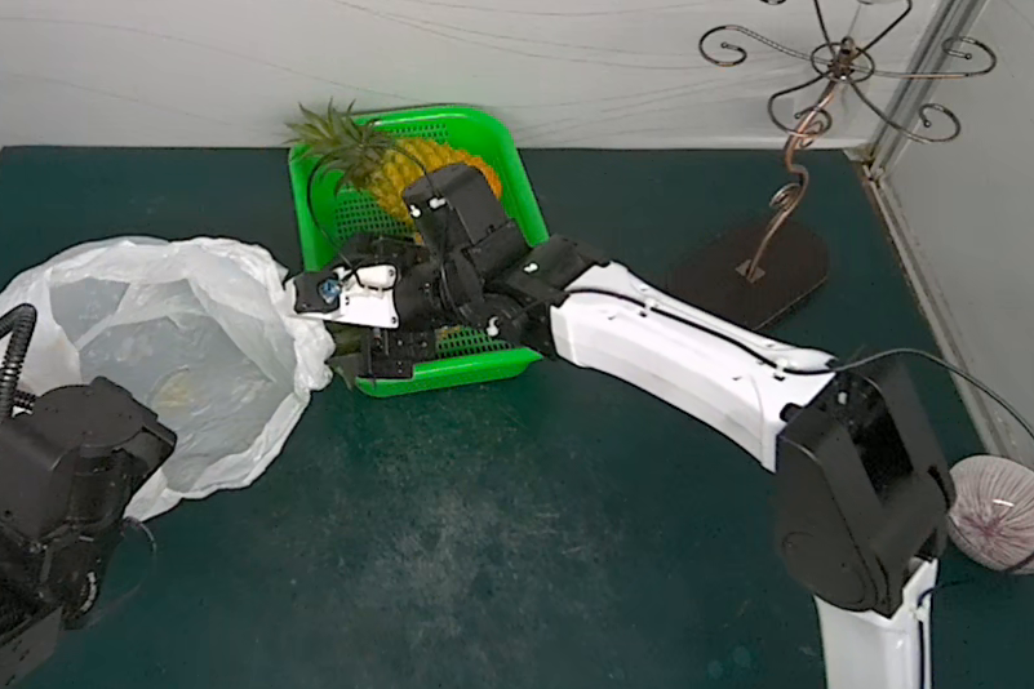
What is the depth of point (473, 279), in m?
0.698
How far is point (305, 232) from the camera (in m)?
1.033
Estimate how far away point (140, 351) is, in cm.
104.6
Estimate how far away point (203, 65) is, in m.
1.155
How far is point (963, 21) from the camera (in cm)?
108.3
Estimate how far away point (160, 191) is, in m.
1.207
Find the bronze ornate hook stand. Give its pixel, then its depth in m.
(777, 256), 1.072 m
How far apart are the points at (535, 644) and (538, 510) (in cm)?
13.0
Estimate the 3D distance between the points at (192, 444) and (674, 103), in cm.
73.5
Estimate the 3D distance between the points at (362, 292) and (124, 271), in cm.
22.1
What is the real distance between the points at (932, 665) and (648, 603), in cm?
29.7
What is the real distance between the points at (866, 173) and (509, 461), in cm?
66.0
